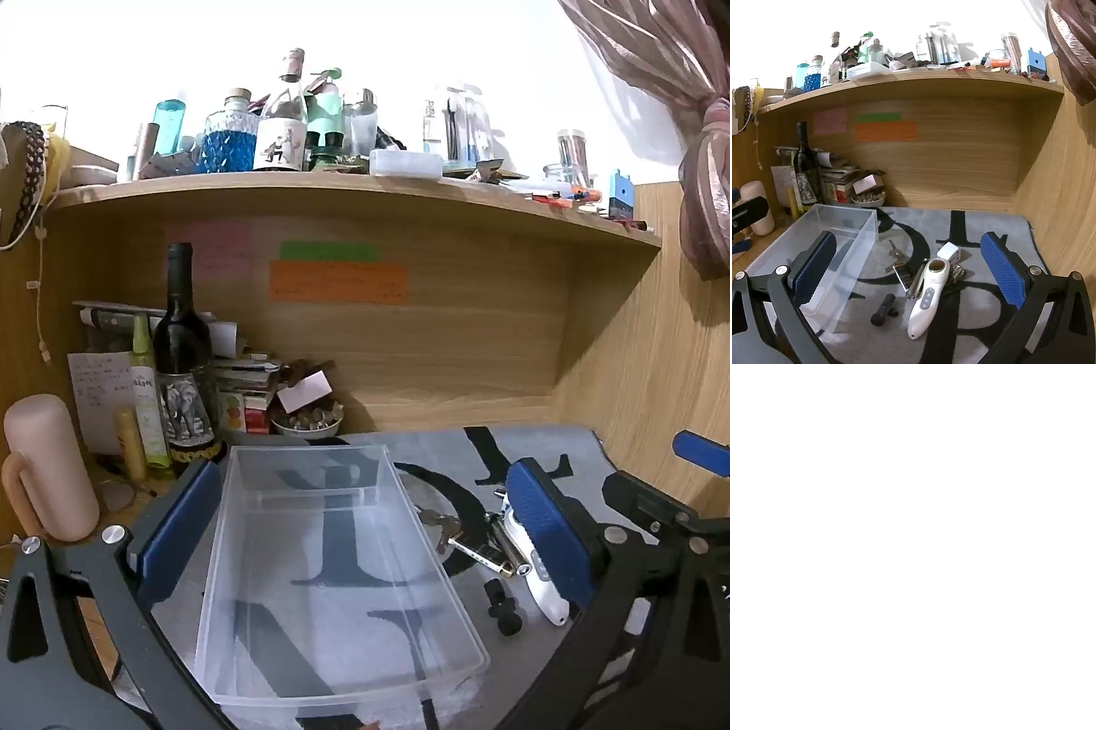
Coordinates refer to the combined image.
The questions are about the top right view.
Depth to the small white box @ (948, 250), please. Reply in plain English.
The small white box @ (948, 250) is at a depth of 30.3cm.

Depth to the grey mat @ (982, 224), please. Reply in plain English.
The grey mat @ (982, 224) is at a depth of 42.0cm.

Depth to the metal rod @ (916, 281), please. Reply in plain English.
The metal rod @ (916, 281) is at a depth of 24.7cm.

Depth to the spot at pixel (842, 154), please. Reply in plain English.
The spot at pixel (842, 154) is at a depth of 56.2cm.

